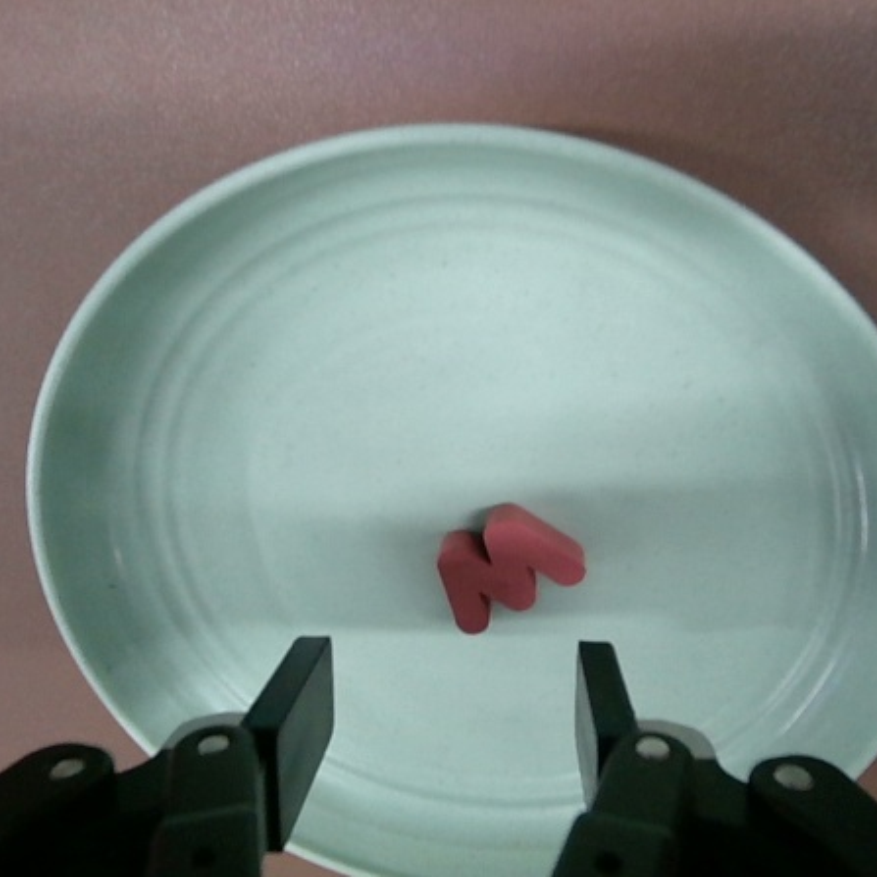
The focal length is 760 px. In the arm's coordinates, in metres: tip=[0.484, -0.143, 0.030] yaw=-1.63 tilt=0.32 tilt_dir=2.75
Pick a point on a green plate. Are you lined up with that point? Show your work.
Green plate: at (144, 328)
Going straight down, the gripper lands at: (468, 631)
Error right in the picture ≈ -0.068 m
Error up in the picture ≈ 0.077 m
Picture right, in the arm's axes = (cos(yaw), sin(yaw)) = (cos(-1.63), sin(-1.63)) = (-0.059, -0.998)
Picture up, in the arm's axes = (-sin(yaw), cos(yaw)) = (0.998, -0.059)
Move = error right * picture right + error up * picture up = -0.068 * (-0.059, -0.998) + 0.077 * (0.998, -0.059) = (0.081, 0.063) m
Target = tip + move = (0.484, -0.143) + (0.081, 0.063) = (0.565, -0.080) m
Distance to move = sqrt(0.081^2 + 0.063^2) = 0.103 m
Lined up (within 0.02 m)? 0.103 >= 0.02, so no
